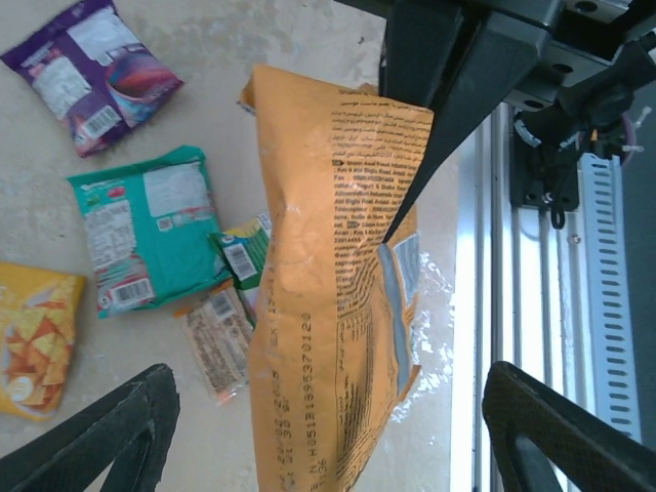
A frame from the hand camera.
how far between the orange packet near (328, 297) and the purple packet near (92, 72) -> 17.2 inches
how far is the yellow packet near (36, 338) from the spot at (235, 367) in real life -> 7.3 inches
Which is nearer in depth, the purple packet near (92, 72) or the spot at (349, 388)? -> the spot at (349, 388)
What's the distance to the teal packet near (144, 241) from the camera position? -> 14.6 inches
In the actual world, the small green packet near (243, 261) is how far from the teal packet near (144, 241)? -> 3.7 inches
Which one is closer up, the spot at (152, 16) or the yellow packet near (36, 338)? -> the yellow packet near (36, 338)
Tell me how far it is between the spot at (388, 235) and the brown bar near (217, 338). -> 10.6 inches
